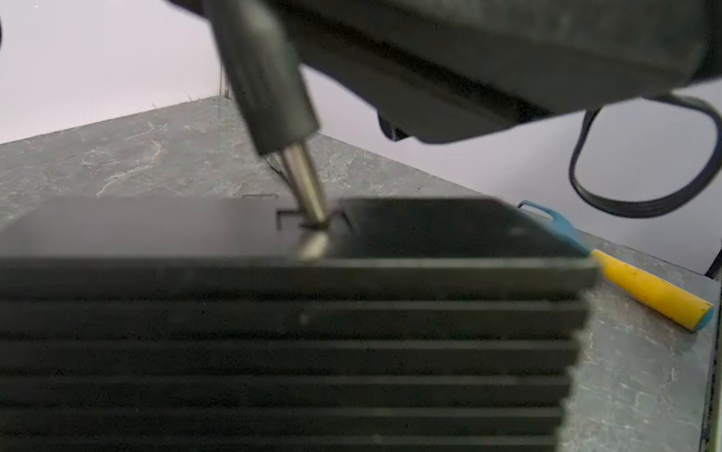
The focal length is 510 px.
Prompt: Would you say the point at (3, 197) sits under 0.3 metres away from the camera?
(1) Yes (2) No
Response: 2

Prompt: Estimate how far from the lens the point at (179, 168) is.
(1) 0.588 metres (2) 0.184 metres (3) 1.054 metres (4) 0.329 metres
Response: 1

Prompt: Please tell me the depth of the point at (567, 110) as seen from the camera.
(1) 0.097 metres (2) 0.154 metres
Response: 1

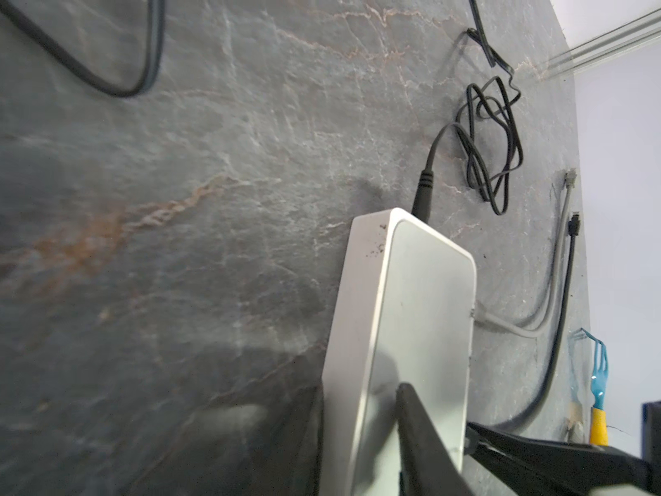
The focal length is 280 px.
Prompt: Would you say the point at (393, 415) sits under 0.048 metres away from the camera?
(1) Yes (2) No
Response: 2

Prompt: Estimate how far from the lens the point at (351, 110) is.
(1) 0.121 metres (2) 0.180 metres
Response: 1

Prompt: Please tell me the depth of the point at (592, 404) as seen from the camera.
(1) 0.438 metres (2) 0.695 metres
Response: 1

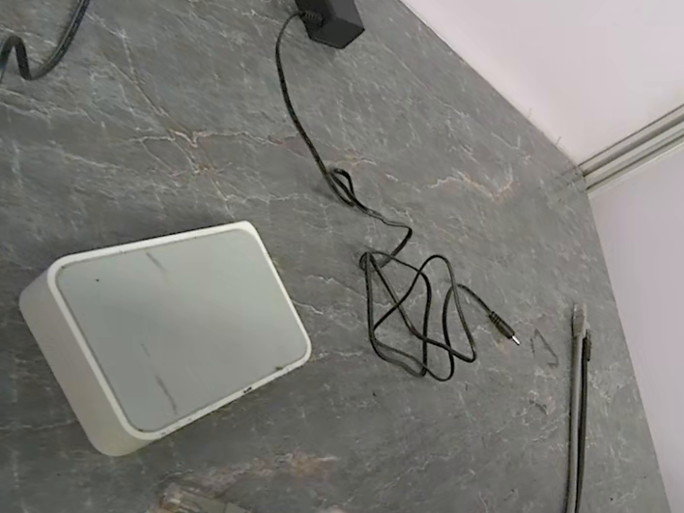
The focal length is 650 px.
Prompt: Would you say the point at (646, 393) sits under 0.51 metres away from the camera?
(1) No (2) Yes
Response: 1

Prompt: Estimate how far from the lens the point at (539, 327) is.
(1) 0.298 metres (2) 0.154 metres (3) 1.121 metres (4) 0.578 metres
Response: 4

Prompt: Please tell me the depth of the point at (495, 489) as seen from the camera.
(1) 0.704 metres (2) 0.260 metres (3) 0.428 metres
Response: 3

